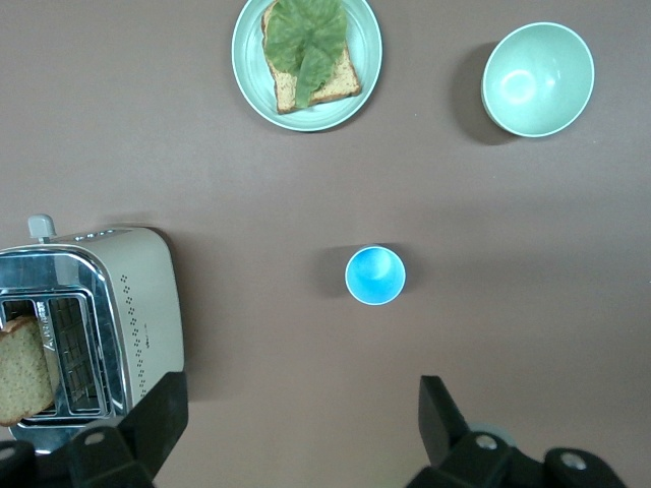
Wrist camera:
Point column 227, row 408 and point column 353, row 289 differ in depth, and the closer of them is point column 353, row 289.
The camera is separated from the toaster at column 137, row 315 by 472 millimeters.
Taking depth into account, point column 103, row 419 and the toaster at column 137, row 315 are 125 millimeters apart.
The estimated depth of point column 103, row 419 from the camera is 458 millimeters.
